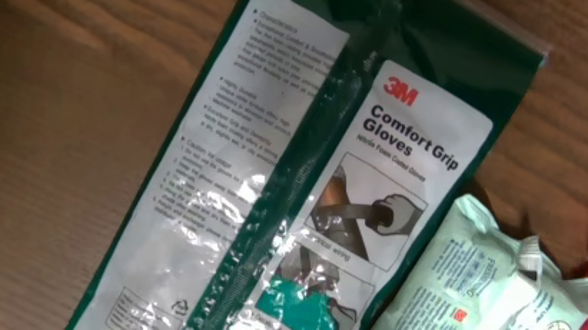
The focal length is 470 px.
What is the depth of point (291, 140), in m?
0.214
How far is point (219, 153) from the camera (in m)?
0.220
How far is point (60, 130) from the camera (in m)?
0.236
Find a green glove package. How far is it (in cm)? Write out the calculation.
Pixel: (358, 92)
Endpoints: (155, 162), (379, 303)
Size in the image = √((379 − 155)² + (303 − 162)²) = 265 px
Real size ≈ 12.8 cm
Distance = focal length × real size / size in the image = 470 × 12.8 / 265 = 22.7 cm
